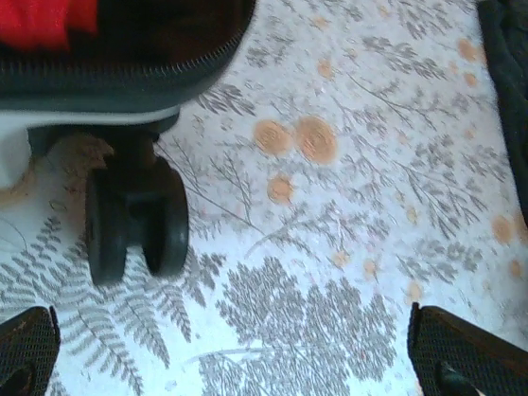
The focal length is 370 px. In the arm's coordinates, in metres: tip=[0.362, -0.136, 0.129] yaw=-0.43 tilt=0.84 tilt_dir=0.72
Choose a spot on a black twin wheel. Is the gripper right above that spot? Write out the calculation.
Black twin wheel: pixel (136, 222)
Where the gripper would land: (138, 315)
Error right in the picture ≈ -0.014 m
Error up in the picture ≈ 0.040 m
Picture right, in the arm's axes = (cos(yaw), sin(yaw)) = (cos(-0.43), sin(-0.43)) = (0.909, -0.417)
Picture up, in the arm's axes = (-sin(yaw), cos(yaw)) = (0.417, 0.909)
Move = error right * picture right + error up * picture up = -0.014 * (0.909, -0.417) + 0.040 * (0.417, 0.909) = (0.004, 0.042) m
Target = tip + move = (0.362, -0.136) + (0.004, 0.042) = (0.366, -0.094) m
Distance to move = sqrt(0.004^2 + 0.042^2) = 0.042 m
Lined up (within 0.02 m)? 0.042 >= 0.02, so no
